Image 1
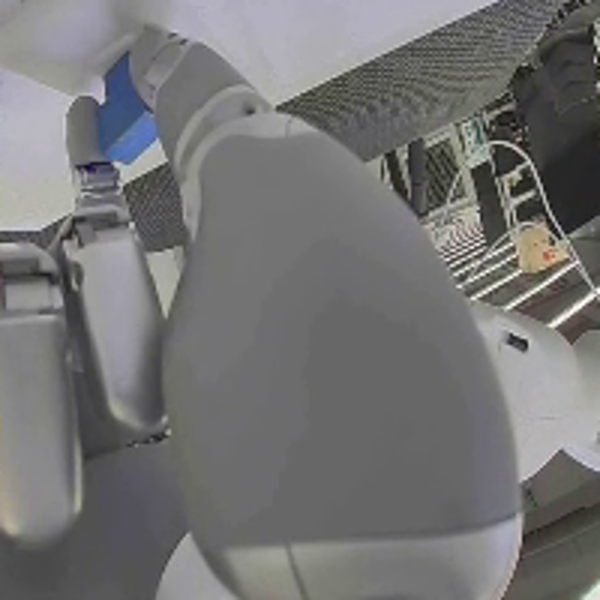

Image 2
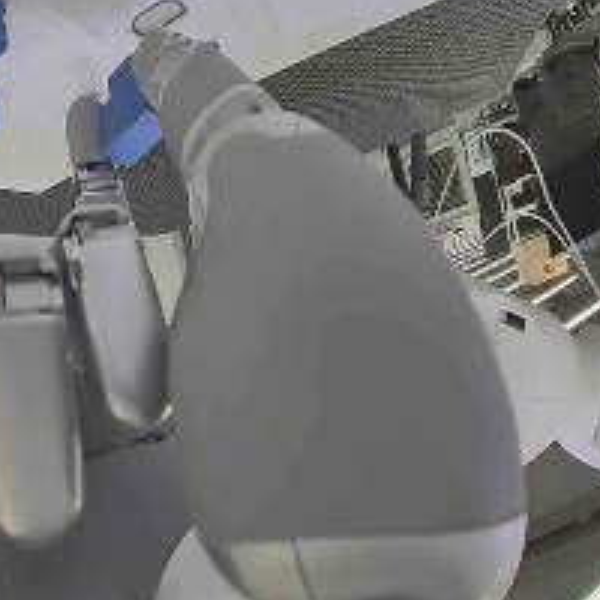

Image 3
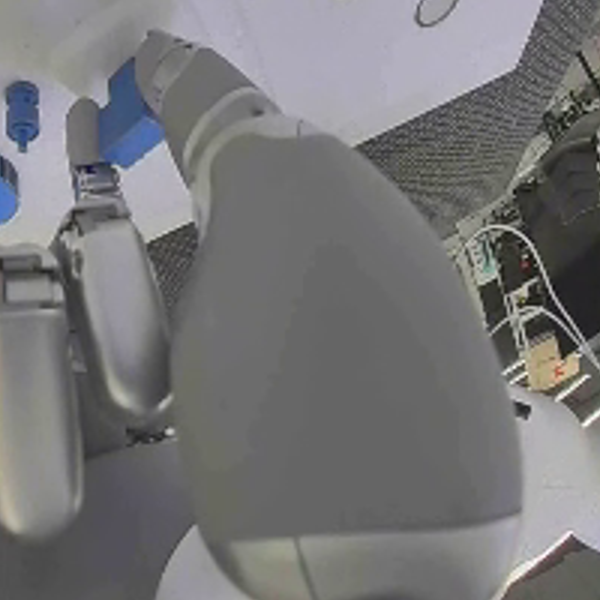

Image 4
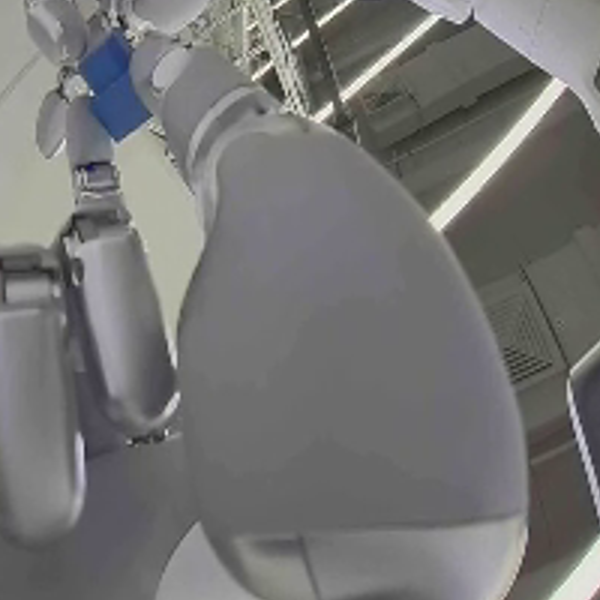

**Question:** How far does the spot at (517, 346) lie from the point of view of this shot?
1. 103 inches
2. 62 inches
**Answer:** 1.

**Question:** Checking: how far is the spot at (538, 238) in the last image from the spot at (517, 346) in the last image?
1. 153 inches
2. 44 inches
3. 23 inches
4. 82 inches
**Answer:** 3.

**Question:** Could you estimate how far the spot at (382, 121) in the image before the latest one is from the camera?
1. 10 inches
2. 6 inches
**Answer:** 1.

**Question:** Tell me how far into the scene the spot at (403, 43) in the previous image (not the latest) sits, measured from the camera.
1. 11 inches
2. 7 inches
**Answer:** 2.

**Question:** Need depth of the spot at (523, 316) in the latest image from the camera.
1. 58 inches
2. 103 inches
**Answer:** 2.

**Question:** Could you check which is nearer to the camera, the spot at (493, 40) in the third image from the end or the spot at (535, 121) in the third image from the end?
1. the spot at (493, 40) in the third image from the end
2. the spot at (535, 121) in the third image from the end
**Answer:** 1.

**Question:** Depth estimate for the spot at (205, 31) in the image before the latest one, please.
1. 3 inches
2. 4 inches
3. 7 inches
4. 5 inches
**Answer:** 4.

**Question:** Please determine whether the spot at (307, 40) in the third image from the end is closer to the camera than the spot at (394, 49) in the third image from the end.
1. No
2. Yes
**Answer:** 2.

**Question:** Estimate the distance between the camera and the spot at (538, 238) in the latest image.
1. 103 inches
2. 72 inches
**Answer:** 1.

